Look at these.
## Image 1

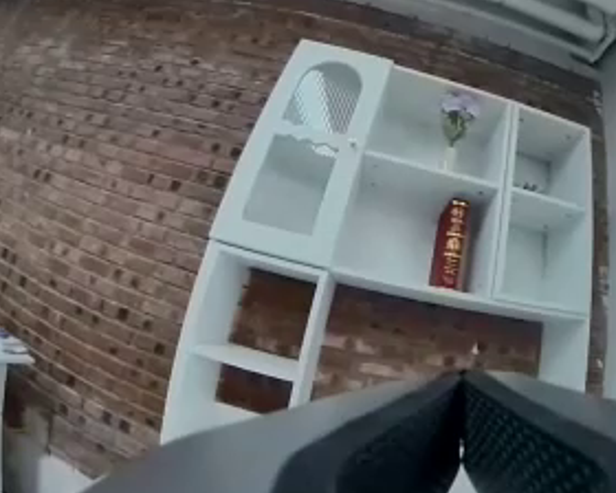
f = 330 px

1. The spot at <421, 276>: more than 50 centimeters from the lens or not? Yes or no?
yes
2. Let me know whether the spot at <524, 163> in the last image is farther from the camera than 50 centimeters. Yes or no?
yes
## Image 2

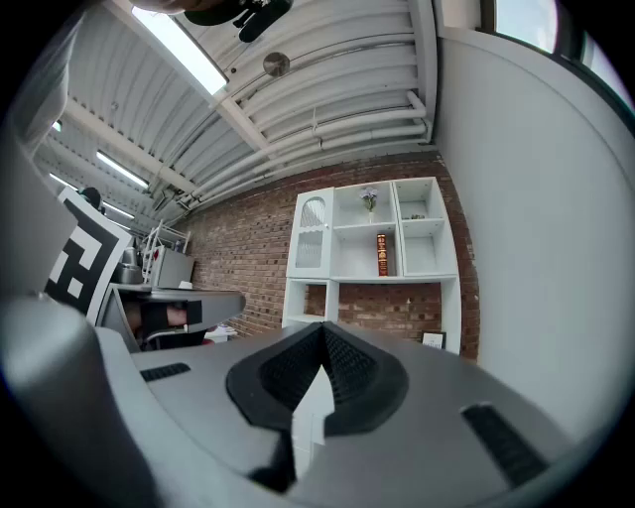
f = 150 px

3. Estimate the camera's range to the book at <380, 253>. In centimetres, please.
Approximately 85.9 centimeters.
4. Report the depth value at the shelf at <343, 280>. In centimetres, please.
Roughly 87.5 centimeters from the viewpoint.
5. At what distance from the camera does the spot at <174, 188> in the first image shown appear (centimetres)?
Somewhere near 128.4 centimeters.
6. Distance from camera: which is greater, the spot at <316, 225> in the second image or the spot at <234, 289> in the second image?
It's the spot at <234, 289> in the second image.
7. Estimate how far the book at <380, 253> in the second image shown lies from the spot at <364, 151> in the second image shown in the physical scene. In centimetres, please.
They're about 118.0 centimeters apart.
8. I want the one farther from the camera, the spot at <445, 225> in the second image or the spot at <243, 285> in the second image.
The more distant is the spot at <243, 285> in the second image.
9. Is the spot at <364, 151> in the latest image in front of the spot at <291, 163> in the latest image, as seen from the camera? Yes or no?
yes
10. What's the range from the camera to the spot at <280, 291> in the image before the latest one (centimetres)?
That's 112.5 centimeters.
